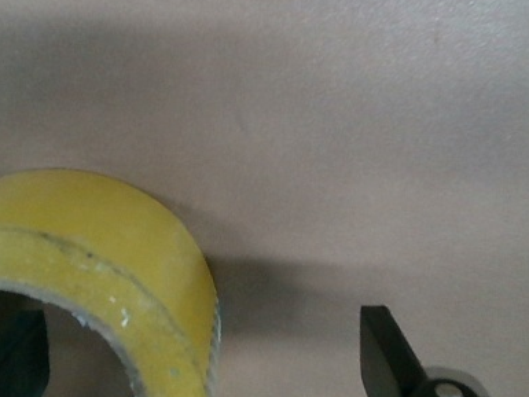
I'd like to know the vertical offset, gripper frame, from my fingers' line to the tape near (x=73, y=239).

1.5 in up.

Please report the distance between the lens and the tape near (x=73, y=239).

4.8 in.

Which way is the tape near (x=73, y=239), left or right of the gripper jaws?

Left.

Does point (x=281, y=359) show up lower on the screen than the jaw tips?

Yes.

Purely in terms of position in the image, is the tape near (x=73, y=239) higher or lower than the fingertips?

Higher.

